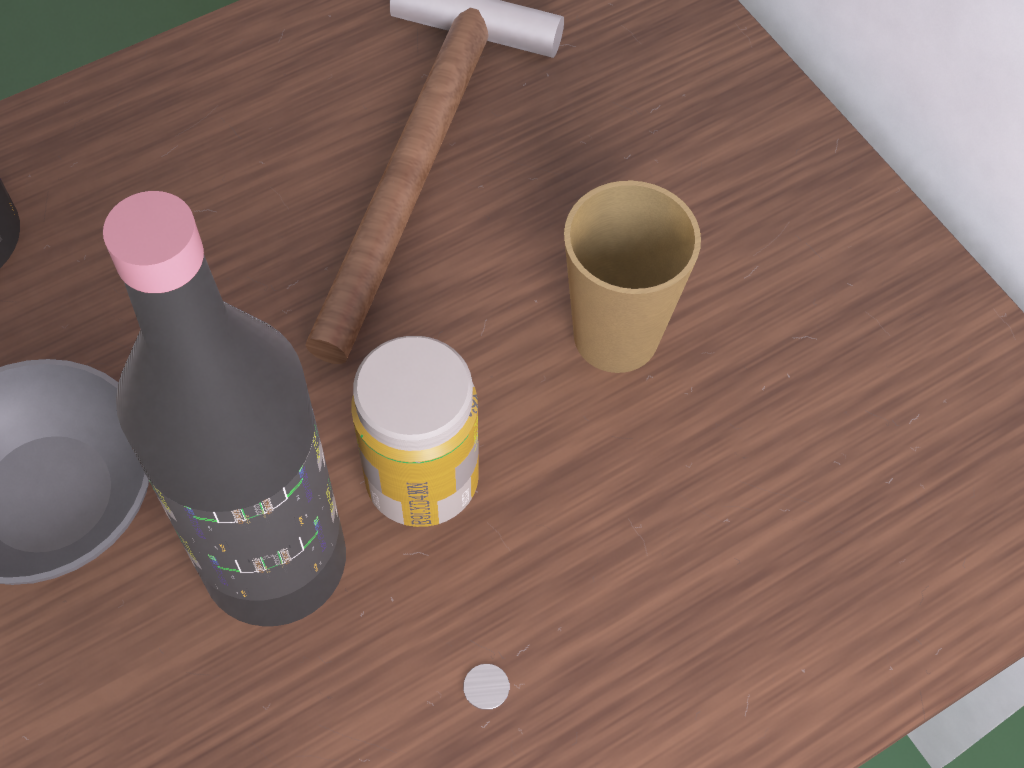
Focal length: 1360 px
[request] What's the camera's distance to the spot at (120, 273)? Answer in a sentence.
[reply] From the viewpoint of this photo, the spot at (120, 273) is 458 millimeters away.
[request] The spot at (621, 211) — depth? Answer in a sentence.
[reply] Along the camera's viewing axis, the spot at (621, 211) is 728 millimeters out.
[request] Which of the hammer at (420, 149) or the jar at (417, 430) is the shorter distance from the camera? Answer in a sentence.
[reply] Between the hammer at (420, 149) and the jar at (417, 430), the one that comes first in depth is the jar.
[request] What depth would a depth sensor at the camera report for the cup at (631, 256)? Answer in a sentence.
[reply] The cup at (631, 256) is at a depth of 758 millimeters.
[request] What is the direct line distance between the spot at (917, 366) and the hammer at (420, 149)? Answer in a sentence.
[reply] A string stretched from the spot at (917, 366) to the hammer at (420, 149) would measure 317 millimeters.
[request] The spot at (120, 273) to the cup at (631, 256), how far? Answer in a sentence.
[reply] The Euclidean distance from the spot at (120, 273) to the cup at (631, 256) measures 361 millimeters.
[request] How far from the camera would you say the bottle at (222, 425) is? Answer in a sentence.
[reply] In camera coordinates, the bottle at (222, 425) has a depth of 522 millimeters.
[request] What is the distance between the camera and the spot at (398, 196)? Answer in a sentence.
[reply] The z-distance from the camera to the spot at (398, 196) is 799 millimeters.
